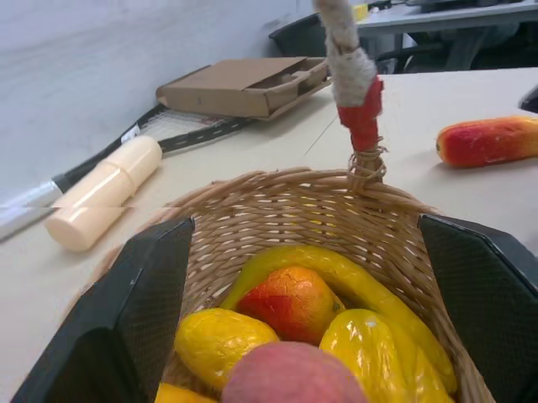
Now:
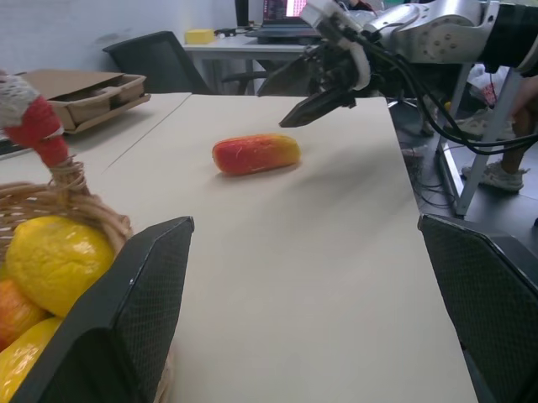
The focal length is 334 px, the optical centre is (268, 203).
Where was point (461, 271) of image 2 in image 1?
on the gripper
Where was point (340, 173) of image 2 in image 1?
out of view
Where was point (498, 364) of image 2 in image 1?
on the gripper
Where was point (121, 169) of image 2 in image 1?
[322, 157]
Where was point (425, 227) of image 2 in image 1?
on the gripper
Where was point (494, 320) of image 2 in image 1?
on the gripper
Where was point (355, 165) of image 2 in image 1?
out of view
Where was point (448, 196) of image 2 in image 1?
out of view
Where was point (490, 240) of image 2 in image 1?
on the gripper
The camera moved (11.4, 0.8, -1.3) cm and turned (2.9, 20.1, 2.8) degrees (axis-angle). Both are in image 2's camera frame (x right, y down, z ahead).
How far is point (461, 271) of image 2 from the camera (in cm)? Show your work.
In image 1: it moves with the camera, so can't triangulate
Depth ≈ 8.0 cm
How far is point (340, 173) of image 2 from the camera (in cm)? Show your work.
In image 1: out of view, so can't triangulate
Depth ≈ 41.4 cm
